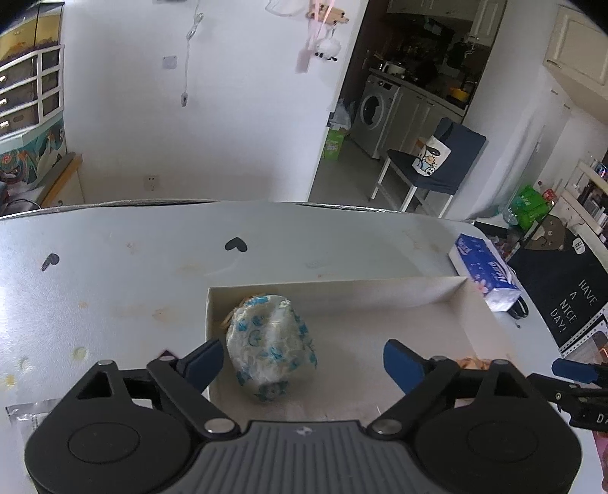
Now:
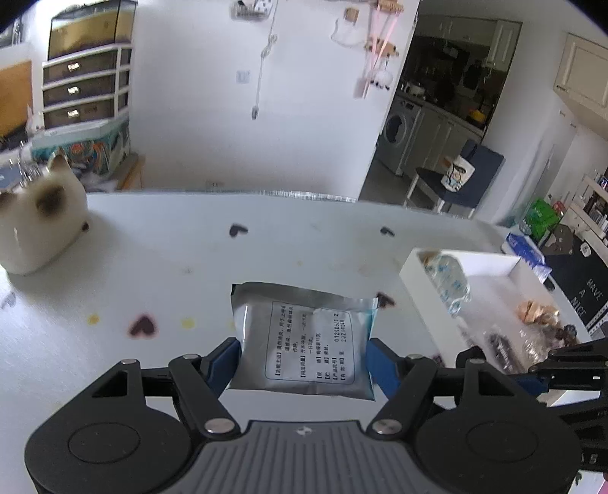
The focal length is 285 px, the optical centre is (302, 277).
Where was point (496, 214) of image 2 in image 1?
[478, 201]
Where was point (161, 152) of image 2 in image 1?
[96, 150]
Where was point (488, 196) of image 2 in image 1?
[469, 182]
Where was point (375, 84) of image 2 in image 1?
[319, 55]
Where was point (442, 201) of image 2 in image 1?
[414, 188]
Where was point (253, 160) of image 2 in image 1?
[188, 150]
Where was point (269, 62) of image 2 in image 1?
[197, 43]
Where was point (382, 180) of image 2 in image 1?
[356, 165]
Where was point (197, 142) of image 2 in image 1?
[129, 136]
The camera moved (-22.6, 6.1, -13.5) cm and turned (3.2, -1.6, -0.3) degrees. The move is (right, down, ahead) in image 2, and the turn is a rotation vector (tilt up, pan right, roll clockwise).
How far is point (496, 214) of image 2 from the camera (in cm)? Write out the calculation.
Match in image 1: (478, 201)
Lens distortion: too large to triangulate
Depth by eye ≈ 166.5 cm
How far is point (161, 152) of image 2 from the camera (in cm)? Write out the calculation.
Match in image 1: (96, 150)
Lens distortion: too large to triangulate
Depth by eye ≈ 107.8 cm
